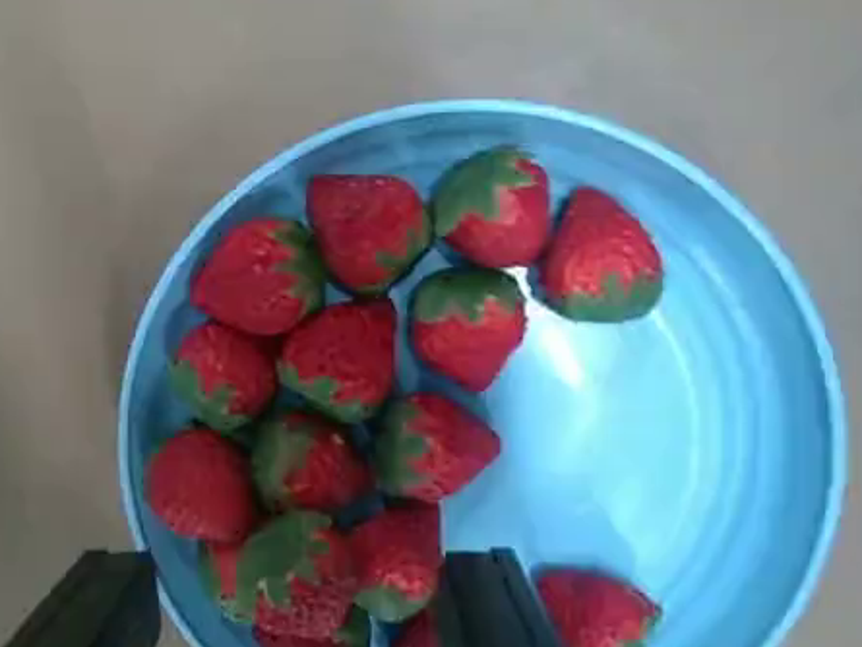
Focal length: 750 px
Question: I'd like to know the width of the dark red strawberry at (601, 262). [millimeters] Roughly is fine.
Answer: About 28 mm.

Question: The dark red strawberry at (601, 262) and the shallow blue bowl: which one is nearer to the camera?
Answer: That would be the dark red strawberry.

